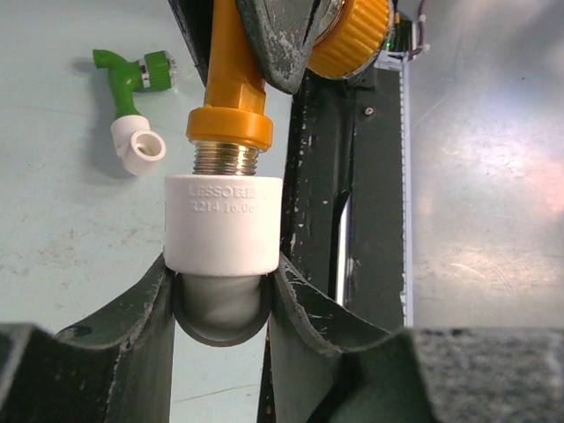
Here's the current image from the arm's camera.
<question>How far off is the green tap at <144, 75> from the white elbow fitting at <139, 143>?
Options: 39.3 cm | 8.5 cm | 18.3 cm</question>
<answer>8.5 cm</answer>
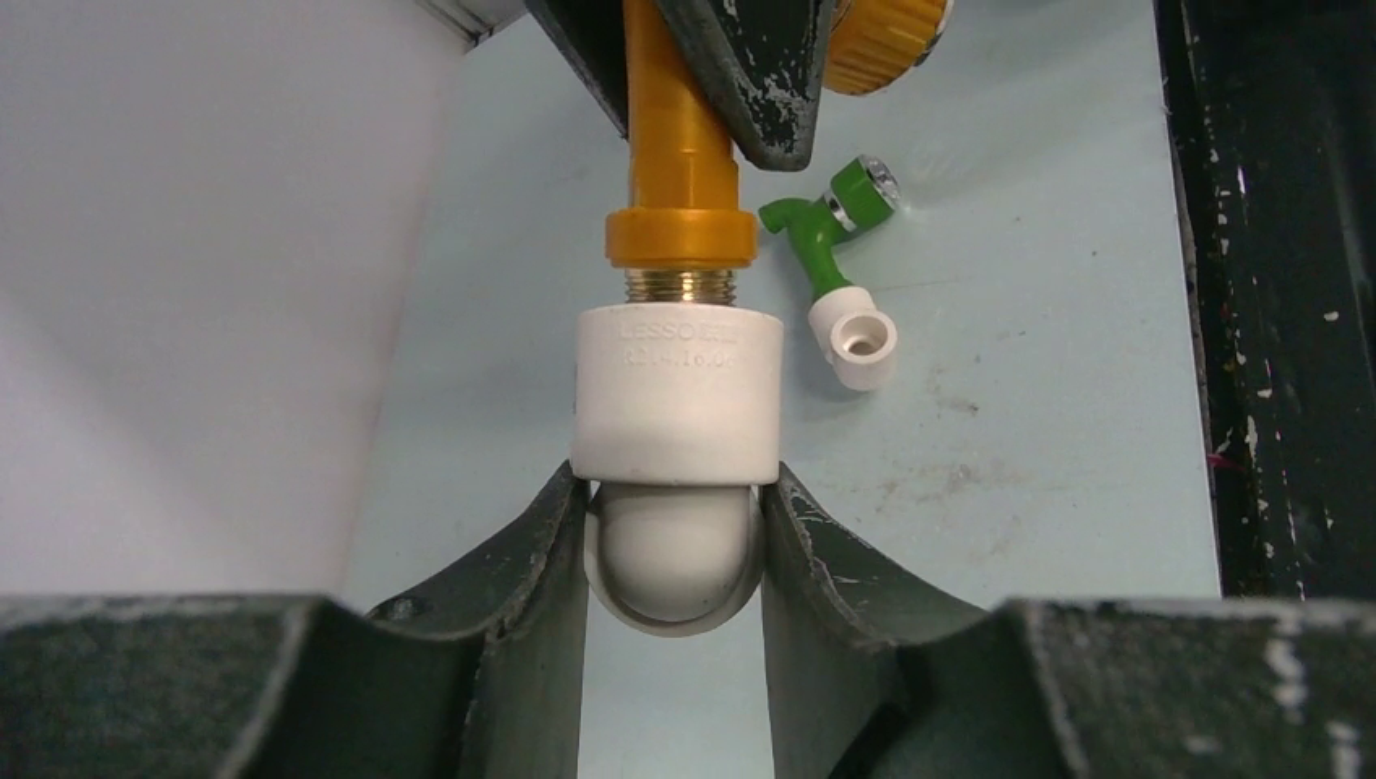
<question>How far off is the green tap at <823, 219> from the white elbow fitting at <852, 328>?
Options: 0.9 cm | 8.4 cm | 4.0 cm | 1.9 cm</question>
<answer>8.4 cm</answer>
